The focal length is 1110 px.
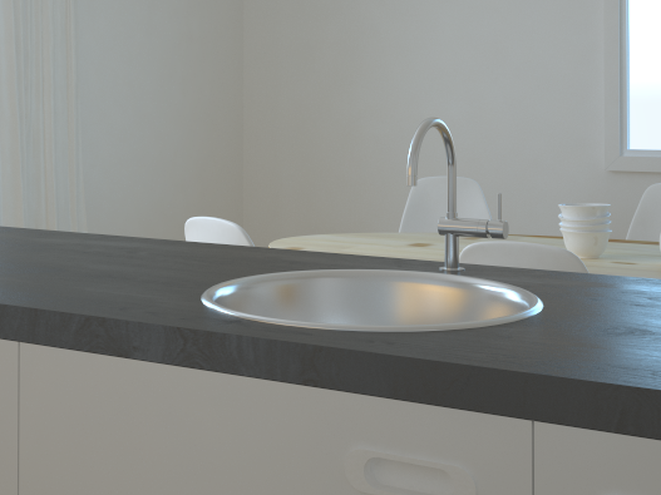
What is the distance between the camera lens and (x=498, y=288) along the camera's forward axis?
145 cm

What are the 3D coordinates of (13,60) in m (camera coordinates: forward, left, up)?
(4.10, 1.20, 0.70)

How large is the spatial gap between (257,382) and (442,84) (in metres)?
4.25

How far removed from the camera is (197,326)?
118cm

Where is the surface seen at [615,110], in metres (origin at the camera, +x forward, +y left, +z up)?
(4.84, -1.23, 0.59)

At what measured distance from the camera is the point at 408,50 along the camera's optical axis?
5305 mm

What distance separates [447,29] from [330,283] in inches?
152

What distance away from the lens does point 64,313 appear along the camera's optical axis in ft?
4.08

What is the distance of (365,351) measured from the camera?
1.07 metres

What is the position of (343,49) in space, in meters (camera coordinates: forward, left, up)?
(5.47, -0.07, 0.98)

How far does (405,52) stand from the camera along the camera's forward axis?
17.4 ft

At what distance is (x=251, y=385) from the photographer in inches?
44.7

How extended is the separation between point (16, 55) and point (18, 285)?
294 centimetres

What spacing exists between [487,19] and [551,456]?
4319 mm

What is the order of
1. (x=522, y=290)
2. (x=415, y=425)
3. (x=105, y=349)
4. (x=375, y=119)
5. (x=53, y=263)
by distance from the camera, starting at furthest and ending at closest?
1. (x=375, y=119)
2. (x=53, y=263)
3. (x=522, y=290)
4. (x=105, y=349)
5. (x=415, y=425)

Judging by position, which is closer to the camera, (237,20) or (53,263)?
(53,263)

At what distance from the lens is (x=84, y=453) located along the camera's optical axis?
125 centimetres

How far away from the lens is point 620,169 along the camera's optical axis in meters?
4.86

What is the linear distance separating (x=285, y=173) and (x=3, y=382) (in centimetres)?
444

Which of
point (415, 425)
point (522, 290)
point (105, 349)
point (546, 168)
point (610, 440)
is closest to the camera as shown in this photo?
point (610, 440)

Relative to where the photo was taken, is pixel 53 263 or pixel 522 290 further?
pixel 53 263

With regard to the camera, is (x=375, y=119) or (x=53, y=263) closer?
(x=53, y=263)

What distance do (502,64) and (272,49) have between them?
48.5 inches
